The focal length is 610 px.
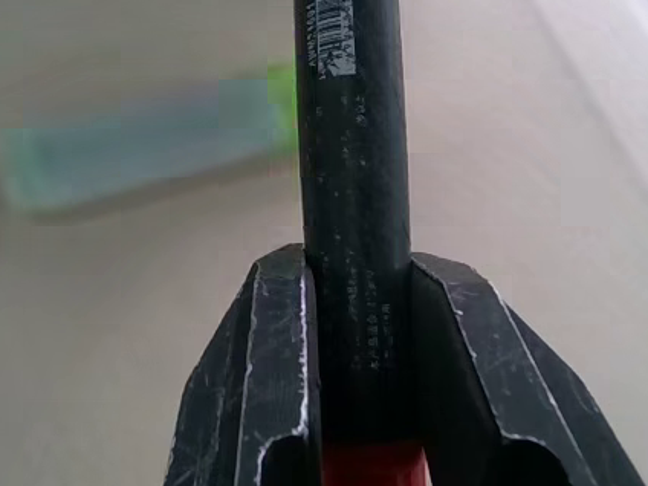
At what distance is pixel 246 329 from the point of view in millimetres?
71

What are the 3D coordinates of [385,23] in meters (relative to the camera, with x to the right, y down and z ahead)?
(0.010, -0.034, 0.093)

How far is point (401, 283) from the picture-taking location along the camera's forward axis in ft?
0.28

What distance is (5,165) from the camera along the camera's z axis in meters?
0.15

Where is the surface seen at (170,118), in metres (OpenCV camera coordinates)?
(-0.043, -0.035, 0.164)

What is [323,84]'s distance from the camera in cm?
9.1

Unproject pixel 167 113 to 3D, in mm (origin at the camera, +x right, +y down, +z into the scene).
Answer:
(-43, -36, 164)

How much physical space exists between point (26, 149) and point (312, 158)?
102 mm

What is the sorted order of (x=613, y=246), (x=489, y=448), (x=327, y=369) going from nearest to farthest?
(x=489, y=448)
(x=327, y=369)
(x=613, y=246)

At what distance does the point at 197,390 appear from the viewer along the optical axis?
6.4 cm

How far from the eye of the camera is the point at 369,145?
8.9 cm

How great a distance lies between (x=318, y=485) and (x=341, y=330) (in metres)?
0.03

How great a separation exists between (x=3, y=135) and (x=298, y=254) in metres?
0.11

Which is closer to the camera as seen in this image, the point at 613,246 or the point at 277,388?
the point at 277,388

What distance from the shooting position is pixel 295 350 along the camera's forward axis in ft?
0.22

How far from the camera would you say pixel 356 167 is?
8.8 centimetres

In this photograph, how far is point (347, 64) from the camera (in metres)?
0.09

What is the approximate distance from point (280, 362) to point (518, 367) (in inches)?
1.00

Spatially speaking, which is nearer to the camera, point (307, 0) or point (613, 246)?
point (307, 0)

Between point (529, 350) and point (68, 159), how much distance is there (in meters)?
0.13

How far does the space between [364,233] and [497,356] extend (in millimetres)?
27

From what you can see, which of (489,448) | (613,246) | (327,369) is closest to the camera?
(489,448)

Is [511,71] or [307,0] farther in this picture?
[511,71]
